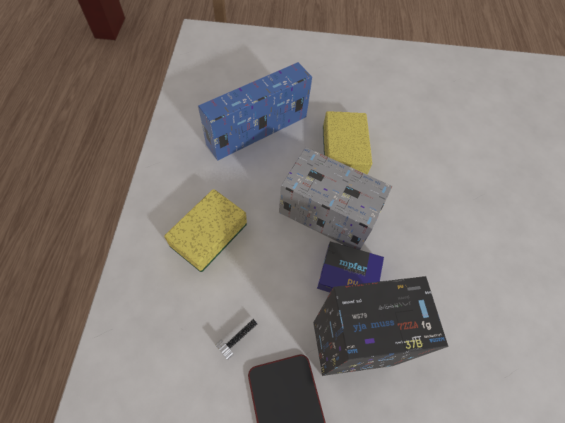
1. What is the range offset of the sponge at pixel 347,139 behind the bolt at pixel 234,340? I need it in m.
0.124 m
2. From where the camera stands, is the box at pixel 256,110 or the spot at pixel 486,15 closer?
the box at pixel 256,110
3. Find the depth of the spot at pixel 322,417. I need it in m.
0.428 m
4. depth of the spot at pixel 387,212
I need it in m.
0.565 m
